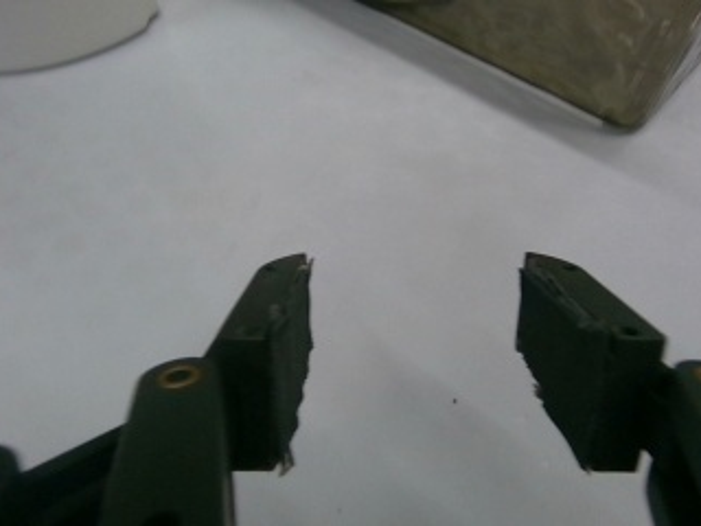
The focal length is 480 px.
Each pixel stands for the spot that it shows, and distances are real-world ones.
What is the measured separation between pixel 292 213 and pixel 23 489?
0.461 ft

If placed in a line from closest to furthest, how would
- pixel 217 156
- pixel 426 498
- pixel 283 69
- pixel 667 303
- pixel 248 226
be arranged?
1. pixel 426 498
2. pixel 667 303
3. pixel 248 226
4. pixel 217 156
5. pixel 283 69

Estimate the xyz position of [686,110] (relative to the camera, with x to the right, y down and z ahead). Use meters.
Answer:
(0.147, -0.067, 0.199)

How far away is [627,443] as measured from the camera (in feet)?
0.23

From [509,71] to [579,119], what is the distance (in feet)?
0.13

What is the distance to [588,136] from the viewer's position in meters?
0.20

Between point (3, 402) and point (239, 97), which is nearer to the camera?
point (3, 402)

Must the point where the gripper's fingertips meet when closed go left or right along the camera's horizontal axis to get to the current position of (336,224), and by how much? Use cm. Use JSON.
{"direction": "left", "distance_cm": 2.0}

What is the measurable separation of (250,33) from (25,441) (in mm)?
210

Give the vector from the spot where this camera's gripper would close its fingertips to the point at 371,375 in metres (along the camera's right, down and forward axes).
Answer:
(-0.007, 0.028, 0.041)

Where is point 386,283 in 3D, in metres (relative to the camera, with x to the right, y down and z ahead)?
(0.013, 0.007, 0.169)

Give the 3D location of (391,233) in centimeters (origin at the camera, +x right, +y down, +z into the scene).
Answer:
(1.6, -1.1, 18.0)

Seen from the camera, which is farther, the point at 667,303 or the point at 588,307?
the point at 667,303

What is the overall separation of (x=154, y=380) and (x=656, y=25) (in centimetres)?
18.6

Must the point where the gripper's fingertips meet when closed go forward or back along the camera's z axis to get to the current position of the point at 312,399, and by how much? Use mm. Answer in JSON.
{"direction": "forward", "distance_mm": 39}

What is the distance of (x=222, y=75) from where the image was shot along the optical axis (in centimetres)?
23.8

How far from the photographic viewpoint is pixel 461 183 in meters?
0.19

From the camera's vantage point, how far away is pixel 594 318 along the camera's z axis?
0.07m

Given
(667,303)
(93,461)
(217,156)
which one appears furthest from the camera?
(217,156)

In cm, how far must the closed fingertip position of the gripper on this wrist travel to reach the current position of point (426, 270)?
6.1

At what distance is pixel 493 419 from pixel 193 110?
0.19 m

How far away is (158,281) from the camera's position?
7.05 inches

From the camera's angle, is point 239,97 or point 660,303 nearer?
point 660,303

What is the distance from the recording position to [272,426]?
7.4 centimetres

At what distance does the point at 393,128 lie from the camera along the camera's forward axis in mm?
209

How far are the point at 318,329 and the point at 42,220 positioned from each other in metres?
0.13

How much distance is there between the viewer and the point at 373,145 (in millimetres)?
204
